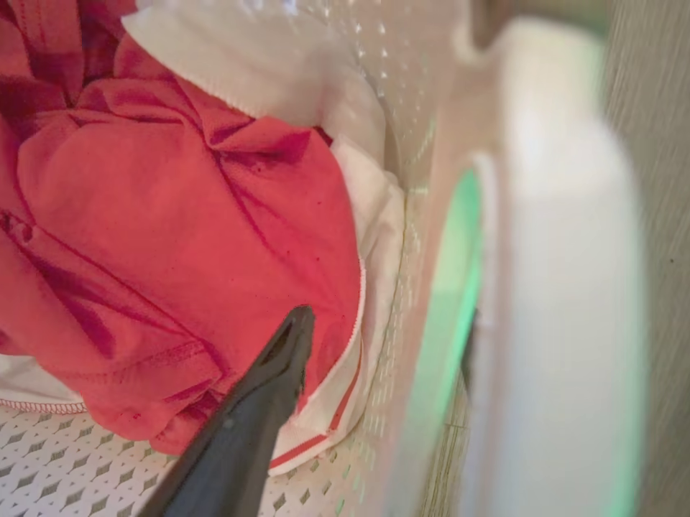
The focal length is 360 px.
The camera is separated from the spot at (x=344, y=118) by 0.142m.
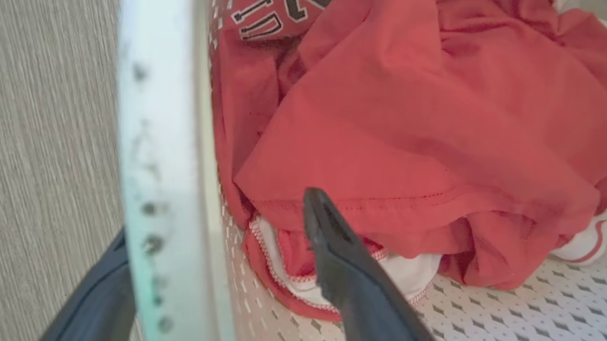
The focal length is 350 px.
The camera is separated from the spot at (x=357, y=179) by 0.160m.
